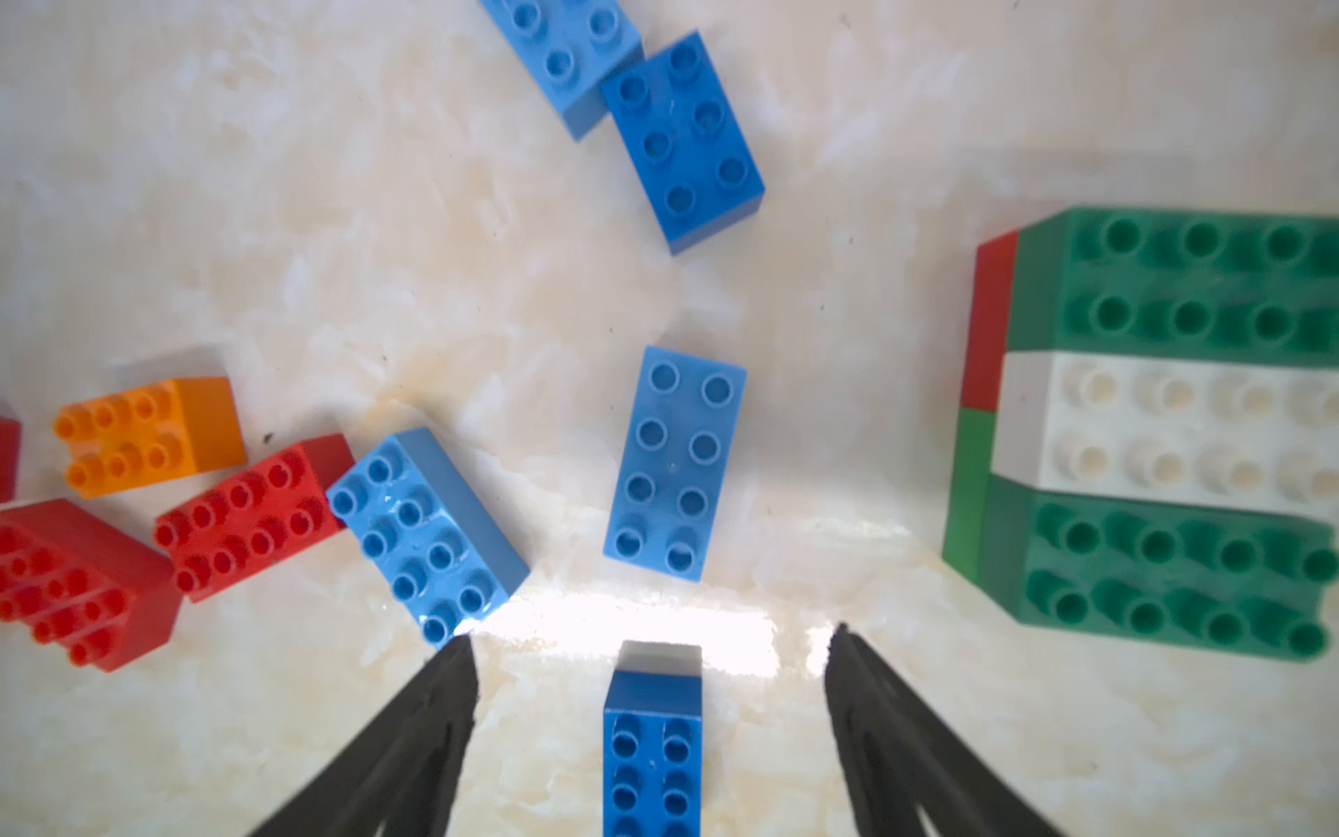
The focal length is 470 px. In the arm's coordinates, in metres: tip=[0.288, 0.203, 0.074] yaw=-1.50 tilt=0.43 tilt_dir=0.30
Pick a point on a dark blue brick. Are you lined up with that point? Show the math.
Dark blue brick: at (652, 745)
Where the gripper would land: (673, 583)
Offset right in the picture ≈ -0.006 m
Offset up in the picture ≈ -0.049 m
Picture right, in the arm's axes = (cos(yaw), sin(yaw)) = (cos(-1.50), sin(-1.50)) = (0.071, -0.997)
Picture up, in the arm's axes = (-sin(yaw), cos(yaw)) = (0.997, 0.071)
Move = offset right × picture right + offset up × picture up = -0.006 × (0.071, -0.997) + (-0.049) × (0.997, 0.071) = (-0.049, 0.003) m
Goal = tip + move = (0.288, 0.203) + (-0.049, 0.003) = (0.239, 0.206) m
Distance to move = √((-0.049)² + 0.003²) = 0.049 m
Lined up (within 0.02 m)? 0.049 ≥ 0.02, so no
